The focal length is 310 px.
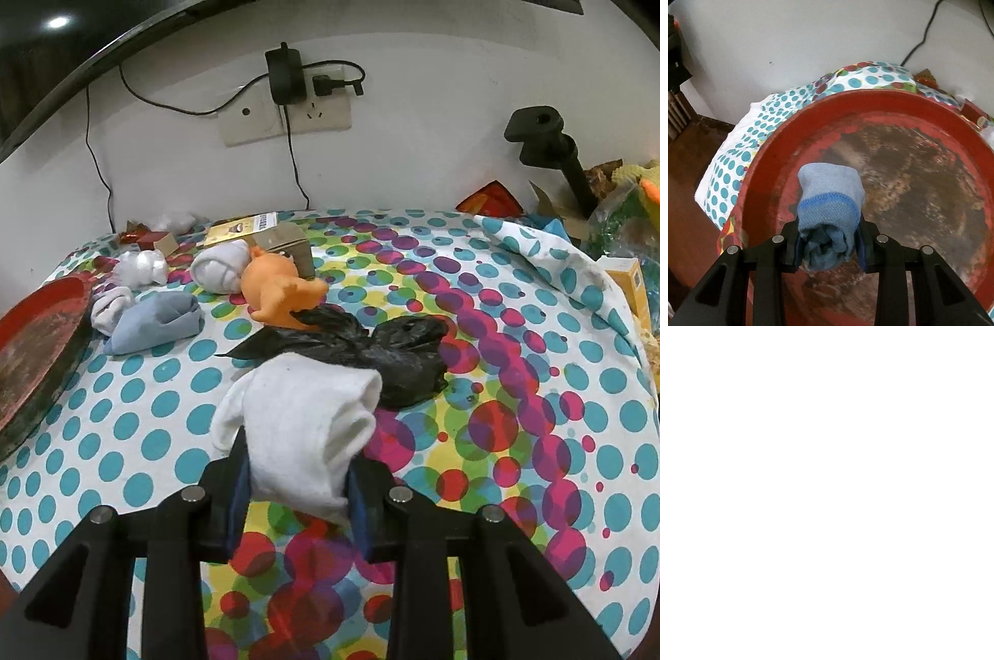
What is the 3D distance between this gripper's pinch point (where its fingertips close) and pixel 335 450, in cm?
4.0

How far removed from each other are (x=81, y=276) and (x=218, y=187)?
0.235m

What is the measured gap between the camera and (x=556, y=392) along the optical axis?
16.8 cm

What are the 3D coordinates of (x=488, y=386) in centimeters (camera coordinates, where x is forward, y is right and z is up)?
(18.1, 10.3, -3.4)

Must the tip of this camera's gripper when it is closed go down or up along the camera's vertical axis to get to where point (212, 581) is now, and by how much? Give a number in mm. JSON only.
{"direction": "down", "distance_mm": 81}

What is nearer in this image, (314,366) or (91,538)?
(91,538)

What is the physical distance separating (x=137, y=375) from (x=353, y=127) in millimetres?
362

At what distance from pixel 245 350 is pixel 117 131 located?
1.514 feet

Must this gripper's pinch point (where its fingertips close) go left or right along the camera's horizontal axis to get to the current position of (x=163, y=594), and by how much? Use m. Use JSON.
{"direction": "left", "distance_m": 0.017}

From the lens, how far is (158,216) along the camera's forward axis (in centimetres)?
45.3

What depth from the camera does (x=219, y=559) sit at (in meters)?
0.057

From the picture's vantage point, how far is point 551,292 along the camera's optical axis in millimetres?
244

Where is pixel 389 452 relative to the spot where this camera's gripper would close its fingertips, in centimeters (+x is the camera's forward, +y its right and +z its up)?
(3.3, 4.7, -2.1)

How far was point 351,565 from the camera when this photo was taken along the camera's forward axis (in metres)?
0.116

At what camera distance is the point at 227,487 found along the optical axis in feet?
0.246

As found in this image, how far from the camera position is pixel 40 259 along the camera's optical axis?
55.0 cm

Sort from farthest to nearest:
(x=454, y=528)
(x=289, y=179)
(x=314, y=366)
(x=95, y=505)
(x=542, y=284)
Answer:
(x=289, y=179) > (x=542, y=284) > (x=95, y=505) > (x=314, y=366) > (x=454, y=528)

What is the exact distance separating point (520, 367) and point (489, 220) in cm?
17.0

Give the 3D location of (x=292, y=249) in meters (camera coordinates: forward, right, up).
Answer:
(0.263, -0.031, 0.069)

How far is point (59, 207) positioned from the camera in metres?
0.437

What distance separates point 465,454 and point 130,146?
0.568m

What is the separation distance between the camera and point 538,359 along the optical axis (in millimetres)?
190

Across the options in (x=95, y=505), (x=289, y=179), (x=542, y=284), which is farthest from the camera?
(x=289, y=179)

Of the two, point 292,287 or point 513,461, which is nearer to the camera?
point 513,461

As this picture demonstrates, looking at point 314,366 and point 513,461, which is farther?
point 513,461

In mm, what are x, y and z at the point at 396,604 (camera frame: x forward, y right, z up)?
(43, 15, -53)

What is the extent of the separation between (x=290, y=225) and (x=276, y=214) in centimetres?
7.5
